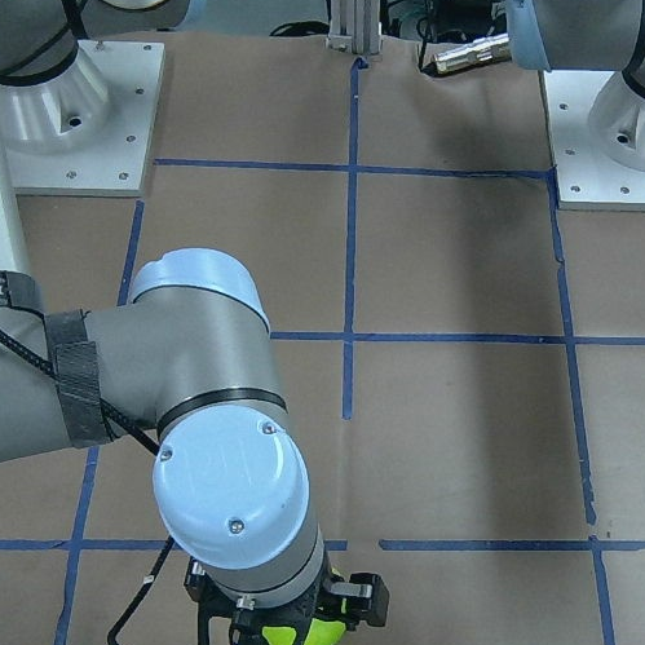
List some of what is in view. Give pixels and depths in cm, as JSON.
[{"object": "silver cylindrical connector", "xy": [481, 51], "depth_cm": 117.3}]
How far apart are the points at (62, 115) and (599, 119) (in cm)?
63.6
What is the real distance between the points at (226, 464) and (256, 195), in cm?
67.4
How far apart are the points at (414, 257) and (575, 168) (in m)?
0.236
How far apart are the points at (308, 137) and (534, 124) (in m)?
0.288
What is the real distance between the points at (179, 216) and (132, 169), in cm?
8.6
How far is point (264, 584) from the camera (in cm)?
52.7
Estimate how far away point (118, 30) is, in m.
0.969
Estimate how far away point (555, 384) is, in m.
0.953
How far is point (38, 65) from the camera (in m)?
0.975
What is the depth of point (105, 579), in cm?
82.9
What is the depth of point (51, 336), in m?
0.503
